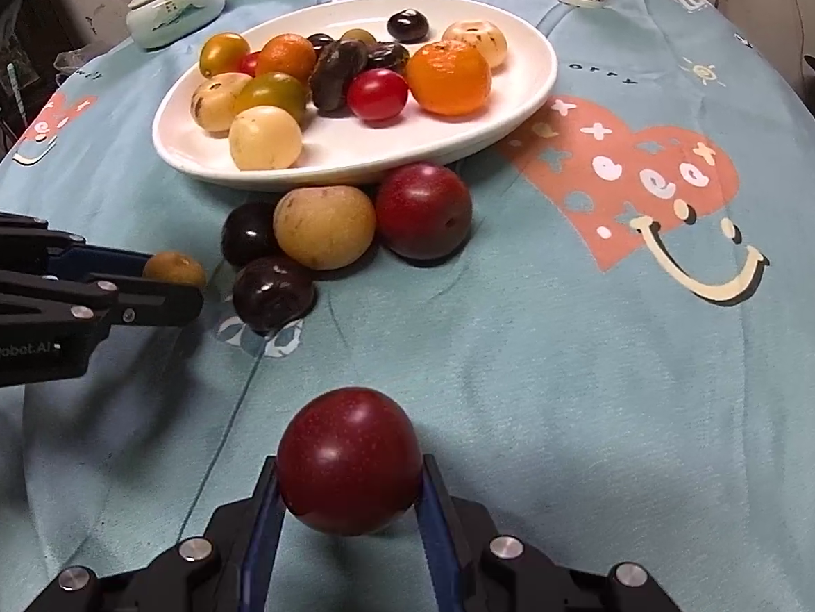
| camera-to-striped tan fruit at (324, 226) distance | 15.4 centimetres |
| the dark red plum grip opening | 3.8 centimetres |
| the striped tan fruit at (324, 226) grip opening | 4.0 centimetres |
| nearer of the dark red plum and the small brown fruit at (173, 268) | the dark red plum |
